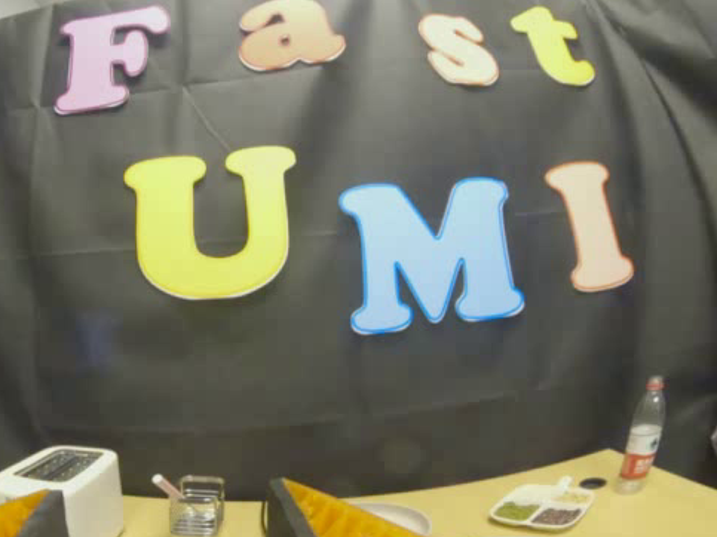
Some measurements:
What's the distance from my viewpoint to the spot at (380, 298)?
Options: 49.5cm | 94.4cm

94.4cm

Is the spot at (502, 500) further away from the camera than the spot at (9, 12)?
Options: No | Yes

No

How far into the scene is the spot at (422, 119), counting from the camera?
Options: 183.2cm | 102.8cm

102.8cm

I need to know which is nearer the camera, the spot at (407, 516) or the spot at (275, 63).
Options: the spot at (407, 516) | the spot at (275, 63)

the spot at (407, 516)

What depth would a depth sensor at the camera report for the spot at (242, 8)?
Options: 105.4cm | 161.8cm

105.4cm

From the spot at (502, 500), how far is the spot at (380, 298)?
Options: 50.4cm | 26.8cm

50.4cm

